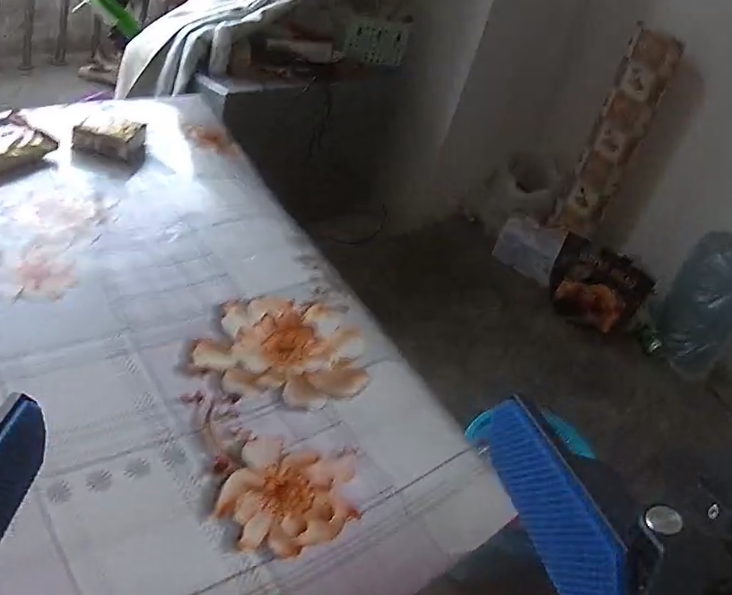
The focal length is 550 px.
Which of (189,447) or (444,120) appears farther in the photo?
(444,120)

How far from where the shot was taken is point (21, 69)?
5.650 feet

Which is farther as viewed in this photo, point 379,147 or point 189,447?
point 379,147

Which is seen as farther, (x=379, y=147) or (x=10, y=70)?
(x=10, y=70)

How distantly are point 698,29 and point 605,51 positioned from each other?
34.6 cm

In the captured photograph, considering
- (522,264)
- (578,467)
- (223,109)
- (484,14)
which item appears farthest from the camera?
(522,264)

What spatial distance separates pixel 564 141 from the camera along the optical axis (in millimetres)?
1794

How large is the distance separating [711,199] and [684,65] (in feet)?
1.370

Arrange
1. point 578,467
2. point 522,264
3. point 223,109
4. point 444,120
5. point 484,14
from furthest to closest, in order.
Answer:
point 522,264 → point 444,120 → point 484,14 → point 223,109 → point 578,467

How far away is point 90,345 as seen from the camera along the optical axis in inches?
13.75

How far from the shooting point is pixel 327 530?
1.007ft

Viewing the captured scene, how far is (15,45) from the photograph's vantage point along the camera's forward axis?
1.674 m

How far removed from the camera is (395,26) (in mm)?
1253

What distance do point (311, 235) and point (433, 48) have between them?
0.592 m

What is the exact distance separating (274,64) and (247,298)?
2.798ft

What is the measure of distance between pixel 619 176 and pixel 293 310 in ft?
4.648

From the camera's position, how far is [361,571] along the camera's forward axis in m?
0.294

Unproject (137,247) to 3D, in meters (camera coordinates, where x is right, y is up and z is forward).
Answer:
(-0.193, 0.042, 0.441)

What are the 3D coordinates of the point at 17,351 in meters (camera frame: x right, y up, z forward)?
(-0.233, -0.041, 0.320)

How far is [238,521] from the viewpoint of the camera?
0.292 meters

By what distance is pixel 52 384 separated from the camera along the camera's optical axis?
31.3cm

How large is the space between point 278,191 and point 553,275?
2.601 ft

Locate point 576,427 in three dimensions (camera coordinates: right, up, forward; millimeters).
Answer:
(483, -294, 1167)
